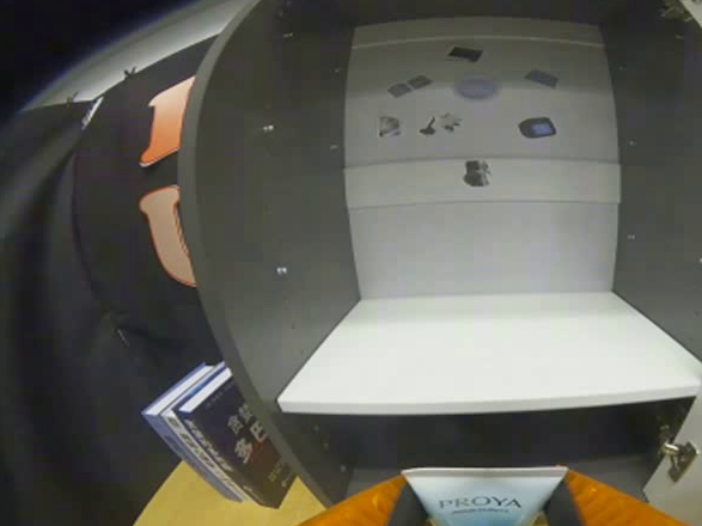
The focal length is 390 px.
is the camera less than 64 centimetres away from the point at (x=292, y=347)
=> Yep
